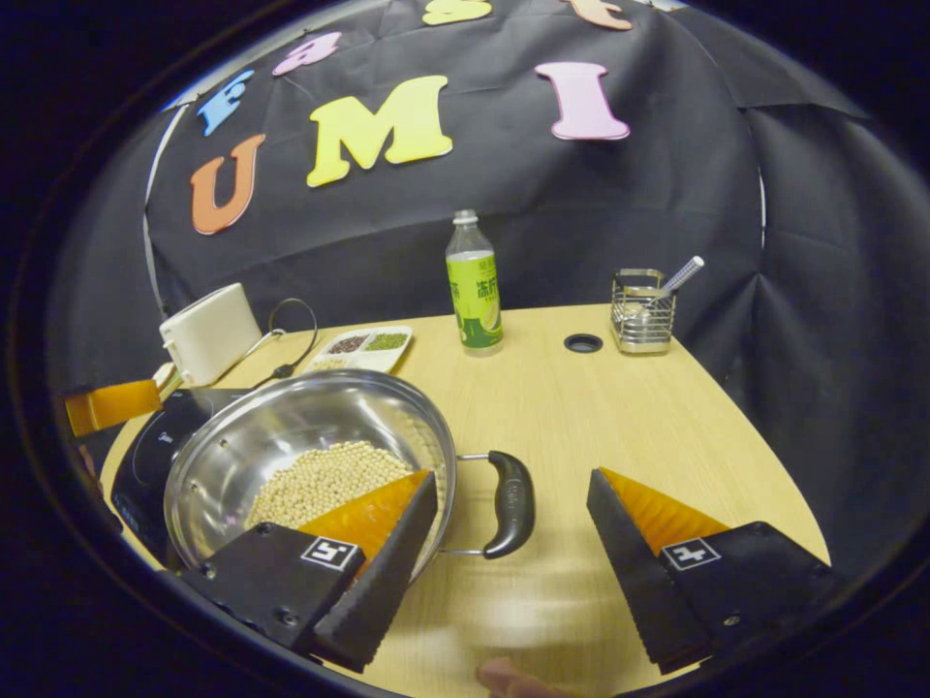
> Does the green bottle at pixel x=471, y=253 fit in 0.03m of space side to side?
No
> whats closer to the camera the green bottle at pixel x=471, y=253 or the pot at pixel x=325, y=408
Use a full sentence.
The nearer to the camera, of the green bottle at pixel x=471, y=253 and the pot at pixel x=325, y=408, is the pot.
